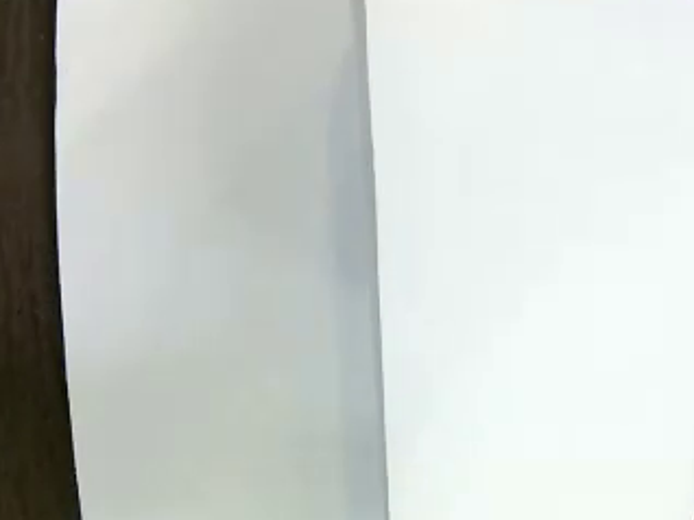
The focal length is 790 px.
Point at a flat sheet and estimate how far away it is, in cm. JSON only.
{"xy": [208, 313], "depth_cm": 17.5}
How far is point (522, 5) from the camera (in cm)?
17.5
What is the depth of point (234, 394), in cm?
18.5
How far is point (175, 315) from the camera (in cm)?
17.2
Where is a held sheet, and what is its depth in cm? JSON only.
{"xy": [579, 289], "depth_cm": 21.5}
